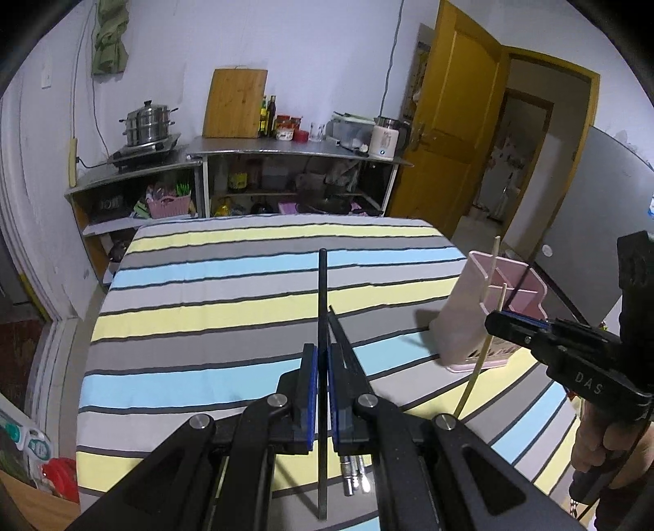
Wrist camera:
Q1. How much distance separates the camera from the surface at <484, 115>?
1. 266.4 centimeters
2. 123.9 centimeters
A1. 2. 123.9 centimeters

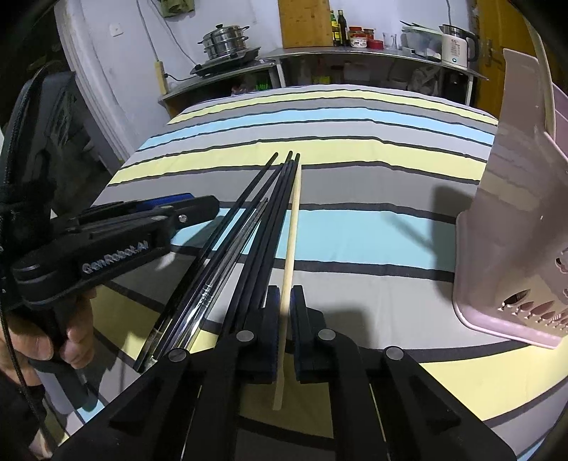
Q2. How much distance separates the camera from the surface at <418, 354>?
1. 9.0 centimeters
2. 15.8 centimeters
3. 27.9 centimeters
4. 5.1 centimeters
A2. 1. 9.0 centimeters

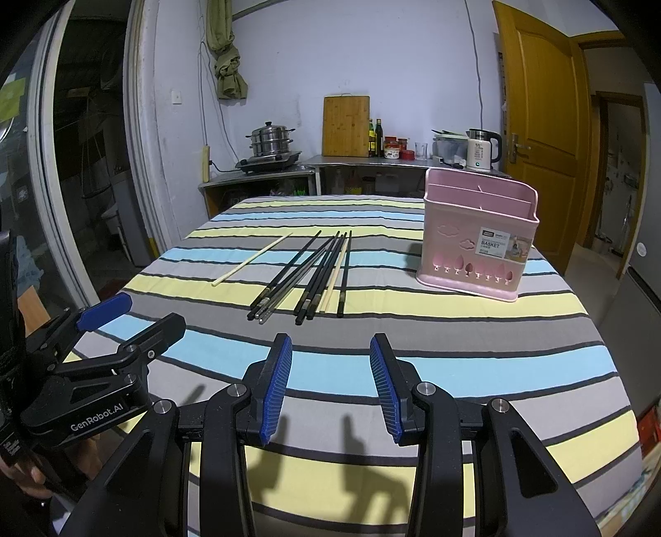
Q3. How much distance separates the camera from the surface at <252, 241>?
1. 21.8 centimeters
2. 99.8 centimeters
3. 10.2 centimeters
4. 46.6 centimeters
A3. 4. 46.6 centimeters

